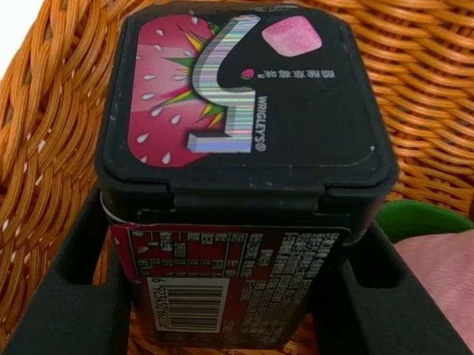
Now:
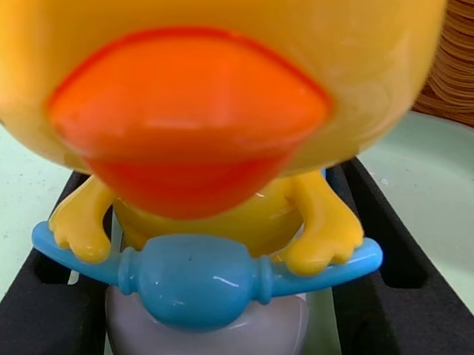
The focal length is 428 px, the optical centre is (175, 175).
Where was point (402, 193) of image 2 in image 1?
out of view
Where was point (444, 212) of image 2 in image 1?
out of view
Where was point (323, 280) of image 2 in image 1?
moved
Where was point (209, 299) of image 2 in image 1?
out of view
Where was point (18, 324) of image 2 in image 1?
on the gripper
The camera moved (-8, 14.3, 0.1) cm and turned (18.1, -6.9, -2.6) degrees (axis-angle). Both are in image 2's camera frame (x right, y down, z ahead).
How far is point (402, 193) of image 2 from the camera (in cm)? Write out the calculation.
Same point in image 1: out of view, so can't triangulate
Depth by eye ~ 12.2 cm
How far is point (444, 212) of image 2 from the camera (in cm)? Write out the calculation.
Same point in image 1: out of view, so can't triangulate
Depth by eye ~ 11.8 cm
